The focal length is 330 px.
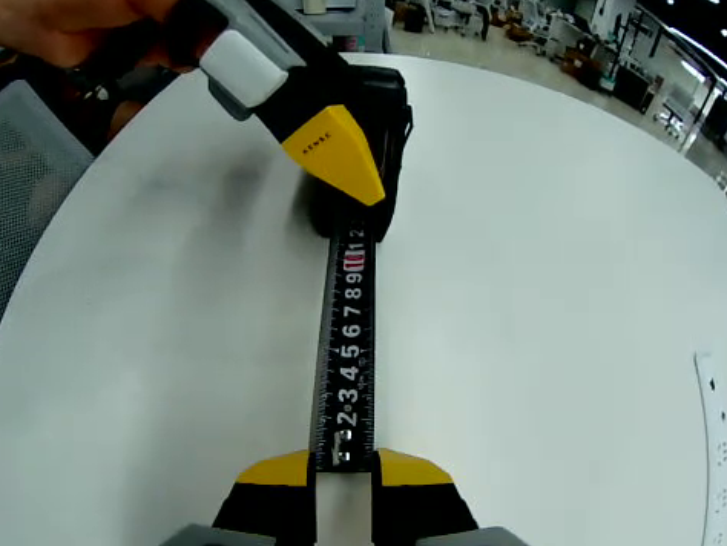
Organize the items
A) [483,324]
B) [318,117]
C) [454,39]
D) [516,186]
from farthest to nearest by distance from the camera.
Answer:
[454,39]
[516,186]
[483,324]
[318,117]

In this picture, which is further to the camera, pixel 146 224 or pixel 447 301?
pixel 146 224

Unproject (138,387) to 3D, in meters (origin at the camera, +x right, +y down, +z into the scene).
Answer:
(-0.114, 0.056, 0.129)

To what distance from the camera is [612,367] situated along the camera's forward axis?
14.8cm

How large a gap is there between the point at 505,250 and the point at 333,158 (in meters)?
0.125

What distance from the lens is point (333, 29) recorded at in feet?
2.307

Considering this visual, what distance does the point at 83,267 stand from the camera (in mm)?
169

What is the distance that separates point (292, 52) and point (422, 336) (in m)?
0.141

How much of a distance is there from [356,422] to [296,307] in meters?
0.070

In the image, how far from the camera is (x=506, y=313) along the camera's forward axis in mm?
165

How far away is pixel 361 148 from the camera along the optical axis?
12.2 cm

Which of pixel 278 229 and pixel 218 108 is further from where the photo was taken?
pixel 218 108

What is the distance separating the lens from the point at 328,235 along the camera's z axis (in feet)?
0.597

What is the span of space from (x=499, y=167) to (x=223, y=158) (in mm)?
222

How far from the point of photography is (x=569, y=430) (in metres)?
0.128

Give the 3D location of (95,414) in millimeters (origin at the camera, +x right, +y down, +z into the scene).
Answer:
(-142, 72, 117)

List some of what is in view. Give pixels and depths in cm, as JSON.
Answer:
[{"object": "blade", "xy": [347, 358], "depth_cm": 12.4}, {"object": "case", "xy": [367, 111], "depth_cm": 13.8}]

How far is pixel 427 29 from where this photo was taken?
3183mm
